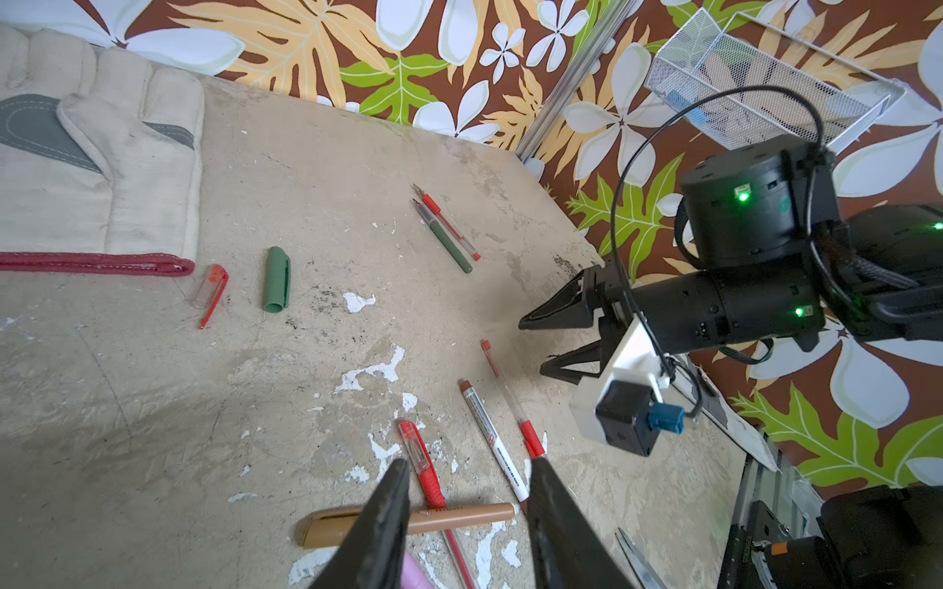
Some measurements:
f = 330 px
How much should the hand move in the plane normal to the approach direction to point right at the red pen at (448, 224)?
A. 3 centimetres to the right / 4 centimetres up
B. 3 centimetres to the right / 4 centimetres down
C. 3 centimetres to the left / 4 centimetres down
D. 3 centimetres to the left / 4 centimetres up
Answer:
C
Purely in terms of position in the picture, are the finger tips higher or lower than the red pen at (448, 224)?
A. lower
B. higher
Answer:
A
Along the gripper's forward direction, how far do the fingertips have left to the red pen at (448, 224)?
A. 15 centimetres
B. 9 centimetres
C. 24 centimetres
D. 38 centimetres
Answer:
D
